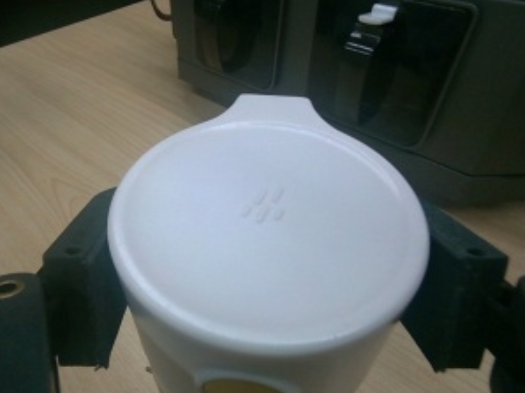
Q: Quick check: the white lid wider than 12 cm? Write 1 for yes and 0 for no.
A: 0
